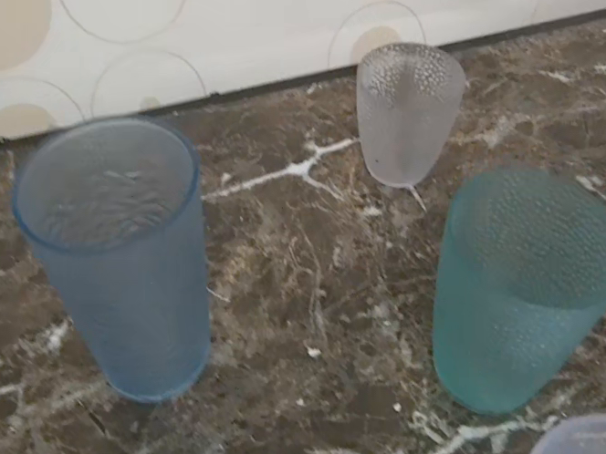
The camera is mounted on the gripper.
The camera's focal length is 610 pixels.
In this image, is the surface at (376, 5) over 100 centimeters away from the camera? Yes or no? No.
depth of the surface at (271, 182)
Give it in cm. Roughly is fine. The surface at (271, 182) lies at roughly 47 centimeters from the camera.
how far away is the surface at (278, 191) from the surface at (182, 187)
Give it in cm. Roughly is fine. The distance separating the surface at (182, 187) and the surface at (278, 191) is roughly 17 centimeters.
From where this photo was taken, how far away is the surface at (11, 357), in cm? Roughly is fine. The estimated depth of the surface at (11, 357) from the camera is 37 centimeters.
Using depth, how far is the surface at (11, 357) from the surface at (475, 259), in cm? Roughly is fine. Measured point to point, the surface at (11, 357) and the surface at (475, 259) are 28 centimeters apart.
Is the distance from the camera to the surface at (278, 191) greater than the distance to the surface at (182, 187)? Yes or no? Yes.
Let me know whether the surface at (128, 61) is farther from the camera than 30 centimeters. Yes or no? Yes.
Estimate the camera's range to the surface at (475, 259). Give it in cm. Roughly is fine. In this image, the depth of the surface at (475, 259) is roughly 28 centimeters.
